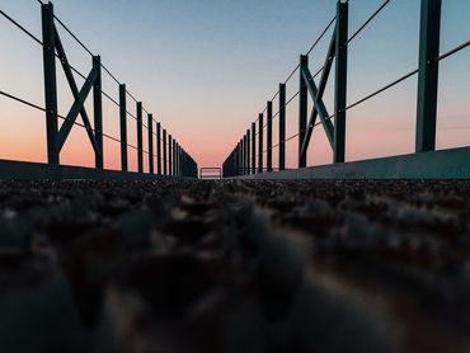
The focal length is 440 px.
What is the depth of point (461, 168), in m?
1.625
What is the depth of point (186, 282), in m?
0.659
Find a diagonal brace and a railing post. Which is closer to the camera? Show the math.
Diagonal brace: at (320, 92), depth ≈ 336.4 cm
Railing post: at (98, 114), depth ≈ 400.5 cm
Compare the depths: 336.4 < 400.5
Answer: diagonal brace
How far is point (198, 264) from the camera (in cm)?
66.1
